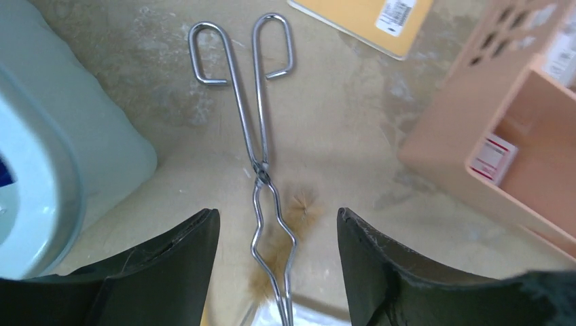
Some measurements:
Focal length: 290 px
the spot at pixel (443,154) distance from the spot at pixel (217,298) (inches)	7.9
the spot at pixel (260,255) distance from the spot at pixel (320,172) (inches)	3.2
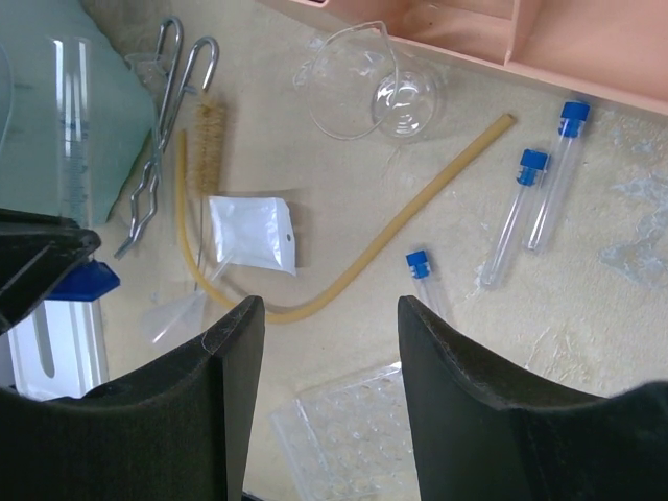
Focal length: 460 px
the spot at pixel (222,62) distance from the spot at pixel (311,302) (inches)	8.3
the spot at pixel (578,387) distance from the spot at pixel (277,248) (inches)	9.0
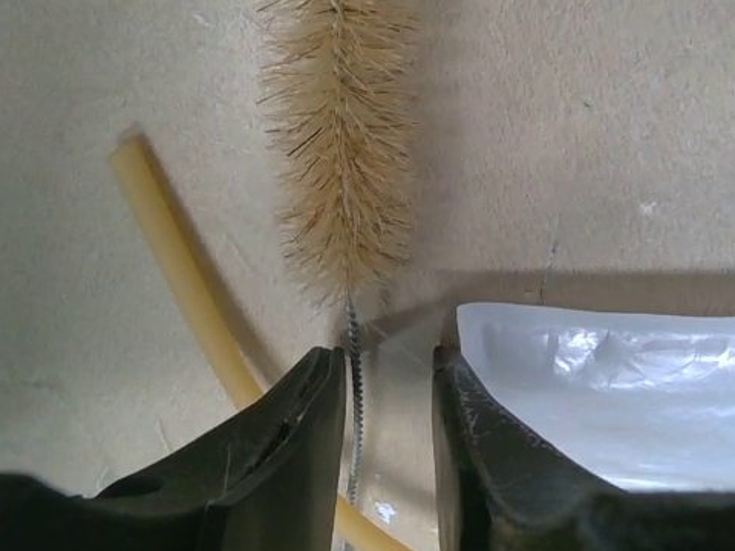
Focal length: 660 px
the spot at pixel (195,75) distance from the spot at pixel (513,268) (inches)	3.0
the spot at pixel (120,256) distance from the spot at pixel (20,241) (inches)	1.0
